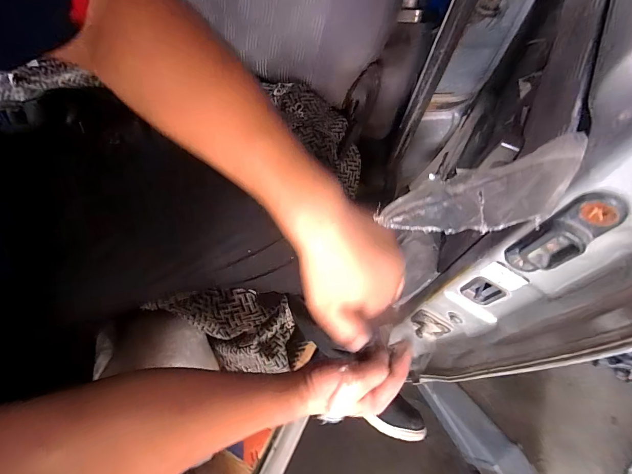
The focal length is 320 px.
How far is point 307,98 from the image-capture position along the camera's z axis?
1.788ft

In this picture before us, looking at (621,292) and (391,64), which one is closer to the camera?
(621,292)

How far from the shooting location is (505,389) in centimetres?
135.6

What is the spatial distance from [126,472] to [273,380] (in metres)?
0.15

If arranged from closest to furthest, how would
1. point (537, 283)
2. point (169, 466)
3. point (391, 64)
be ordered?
point (537, 283), point (169, 466), point (391, 64)

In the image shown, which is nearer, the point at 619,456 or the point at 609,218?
the point at 609,218

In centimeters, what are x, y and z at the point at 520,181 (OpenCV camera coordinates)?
(10.8, -2.9, 16.8)

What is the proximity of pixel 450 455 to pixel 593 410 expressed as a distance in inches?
22.97

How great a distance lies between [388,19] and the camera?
0.48 m

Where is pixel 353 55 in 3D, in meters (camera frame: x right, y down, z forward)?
(0.061, -0.297, 0.524)

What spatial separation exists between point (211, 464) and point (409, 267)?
0.48 m

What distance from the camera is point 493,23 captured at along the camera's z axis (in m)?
0.50

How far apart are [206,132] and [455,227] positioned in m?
0.19

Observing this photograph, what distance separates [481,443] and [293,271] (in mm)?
875

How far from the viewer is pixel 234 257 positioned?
0.34 metres

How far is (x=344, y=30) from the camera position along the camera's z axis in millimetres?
508

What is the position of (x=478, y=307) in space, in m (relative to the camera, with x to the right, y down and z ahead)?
(0.167, 0.073, 0.328)

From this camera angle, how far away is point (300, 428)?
28.05 inches

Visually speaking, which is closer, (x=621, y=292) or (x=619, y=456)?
(x=621, y=292)

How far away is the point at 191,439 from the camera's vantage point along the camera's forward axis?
283mm

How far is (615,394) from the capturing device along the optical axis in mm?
1315

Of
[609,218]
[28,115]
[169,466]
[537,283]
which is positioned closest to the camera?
[609,218]

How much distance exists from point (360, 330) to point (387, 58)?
53.6 centimetres
